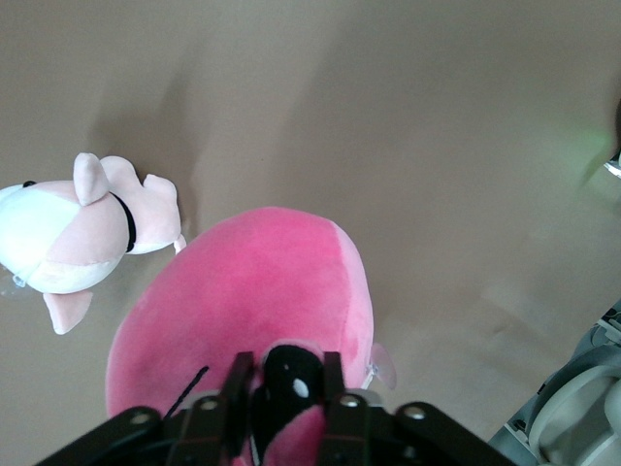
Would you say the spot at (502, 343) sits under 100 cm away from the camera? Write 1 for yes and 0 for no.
1
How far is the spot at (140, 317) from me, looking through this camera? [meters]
About 0.183 m from the camera.
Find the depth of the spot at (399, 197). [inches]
19.9 in, roughly.
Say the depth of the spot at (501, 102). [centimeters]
About 46.9 cm from the camera.
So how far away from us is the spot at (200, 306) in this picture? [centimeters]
Approximately 17.9 cm.
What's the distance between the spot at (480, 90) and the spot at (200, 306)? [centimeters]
Best guess: 43.9 cm.
